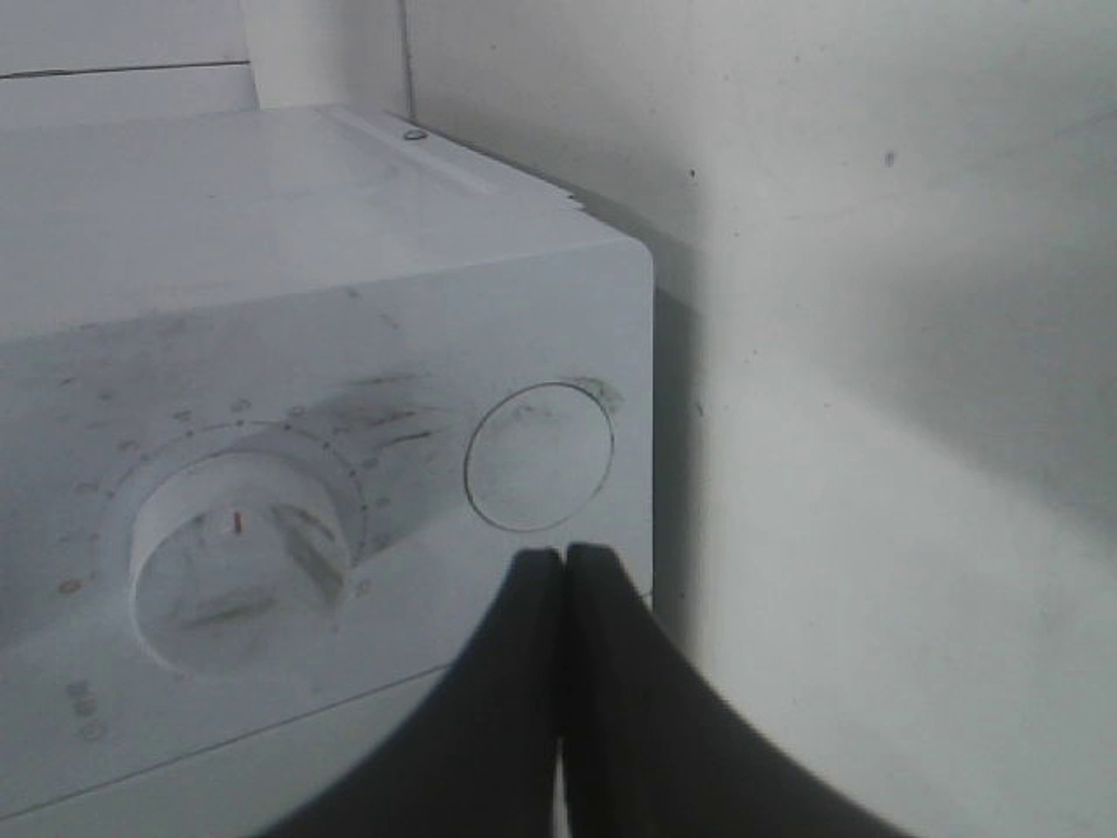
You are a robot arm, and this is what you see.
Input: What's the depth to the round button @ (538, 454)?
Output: approx. 0.190 m
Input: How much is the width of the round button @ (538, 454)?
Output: approx. 0.035 m
